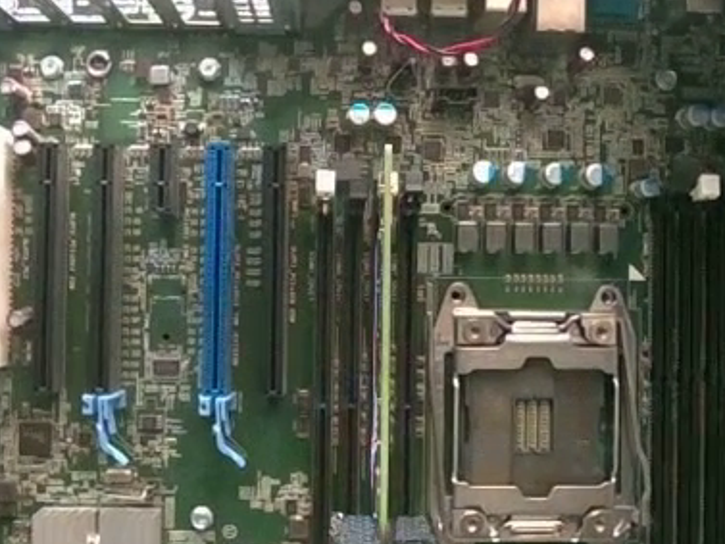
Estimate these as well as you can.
In camera coordinates, point (x=591, y=45) has a depth of 0.28 m.
The range from the camera to the open processor socket at pixel (x=533, y=423) is 0.28 m.
Point (x=299, y=164) lies at roughly 0.28 m from the camera.
The distance from the camera to point (x=599, y=247) is 0.28 m.
From where the picture was taken, point (x=462, y=14) is about 0.27 m away.
Relative to the camera, point (x=720, y=154) sits at a depth of 0.28 m.
